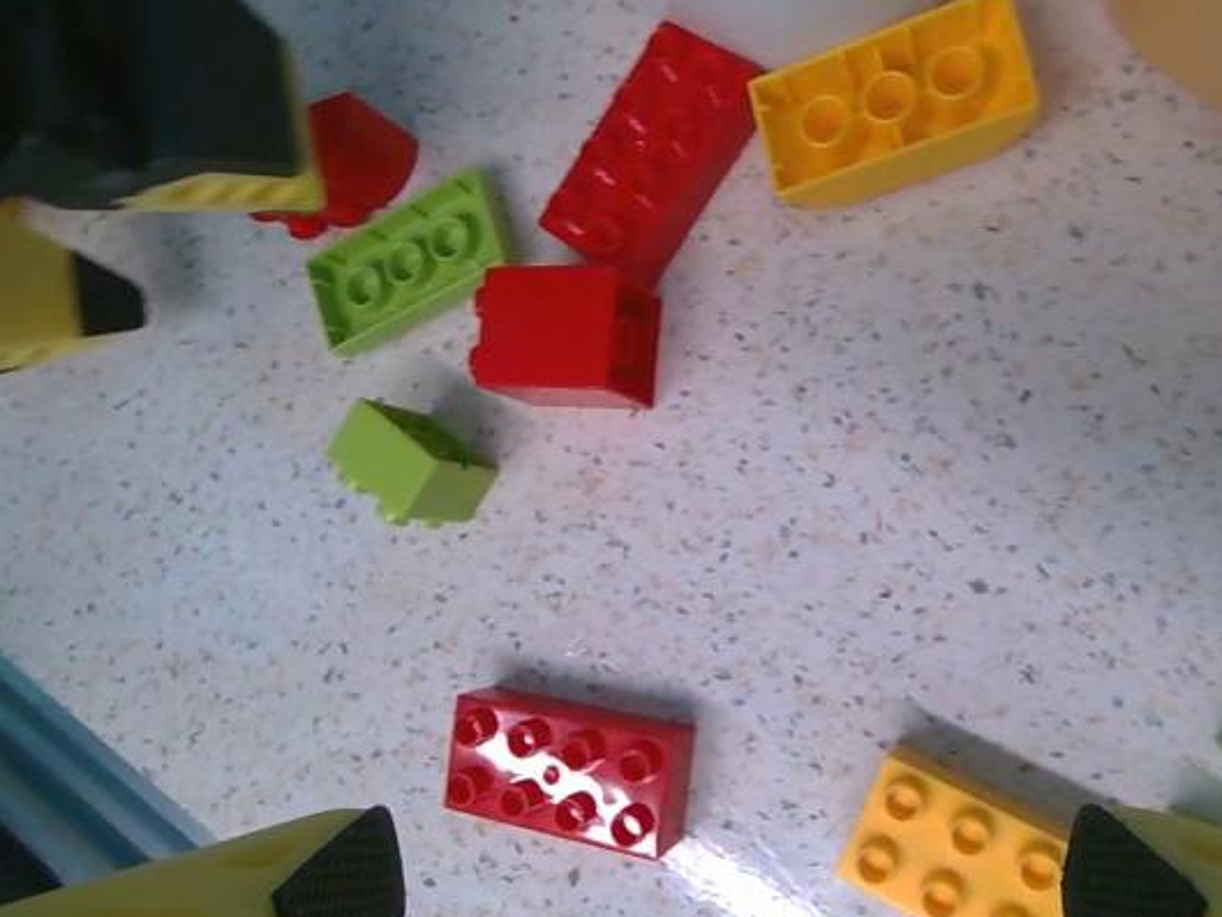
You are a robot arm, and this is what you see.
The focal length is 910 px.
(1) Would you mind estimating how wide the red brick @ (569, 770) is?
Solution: Something like 1.3 inches.
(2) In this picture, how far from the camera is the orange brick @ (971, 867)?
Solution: Looks like 8.0 inches.
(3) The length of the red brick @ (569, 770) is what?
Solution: I'd guess 2.6 inches.
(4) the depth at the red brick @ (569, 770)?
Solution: Roughly 9.1 inches.
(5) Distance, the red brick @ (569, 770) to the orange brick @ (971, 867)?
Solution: Roughly 3.9 inches in a straight line.
